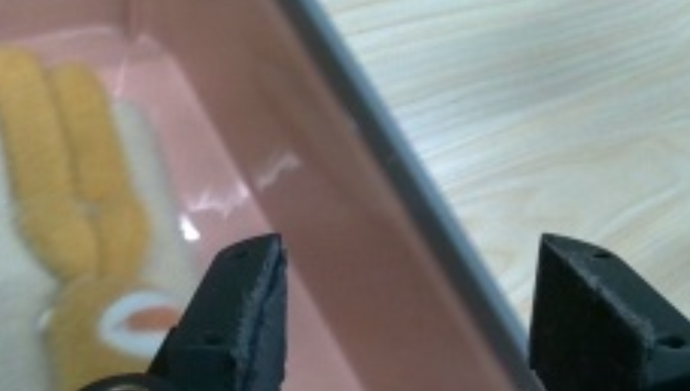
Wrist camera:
Depth-wise, how much farther is the spot at <83, 119> than the spot at <470, 344>, in centimeters?
5.3cm
Find the distance between the spot at <243, 247> and the camera. Use centimeters.
9.9cm
Tell me if the spot at <343, 180> is nearer to the camera than 40cm.
Yes
Does the spot at <252, 201> sit beyond the 54cm mark from the camera?
No
